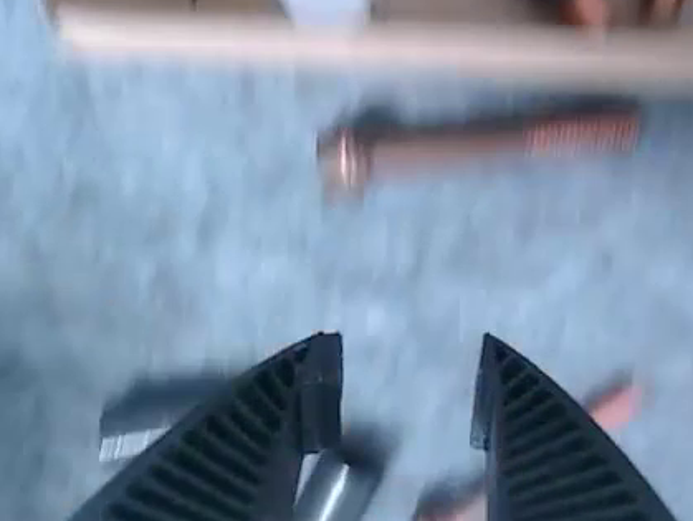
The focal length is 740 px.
Point (x=544, y=119) is how far from the camera? Measure in m.
around 0.171 m
how far point (x=40, y=186) from the cardboard box @ (x=442, y=42)
Measure in m.
around 0.126 m
Distance to point (x=40, y=186) exceeds distance to the cardboard box @ (x=442, y=42) by how much? Measure in m.
around 0.085 m
Guess how far point (x=540, y=283) is from the lens. Measure in m.
around 0.188 m
Would point (x=435, y=315) be more than 0.09 m from the camera in this shot? Reply YES or NO.
YES
Measured from the camera, is point (x=366, y=154) farther than point (x=38, y=186)? Reply YES or NO.
NO
how far point (x=540, y=283) from point (x=435, y=315)
Measure in m.
around 0.028 m
How far are point (x=38, y=186) and point (x=614, y=232) from each other? Measure in m.
around 0.146 m
